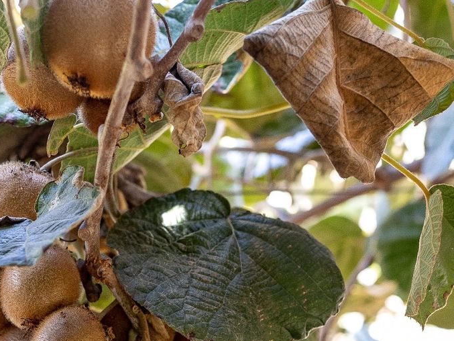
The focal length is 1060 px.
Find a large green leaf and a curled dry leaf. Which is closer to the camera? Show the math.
Large green leaf: pixel (224, 271), depth ≈ 58.8 cm
Curled dry leaf: pixel (185, 109), depth ≈ 48.8 cm
Depths: 48.8 < 58.8
Closer to the camera: curled dry leaf
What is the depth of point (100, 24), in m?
0.487
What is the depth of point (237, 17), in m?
0.608
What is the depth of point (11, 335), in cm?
56.5
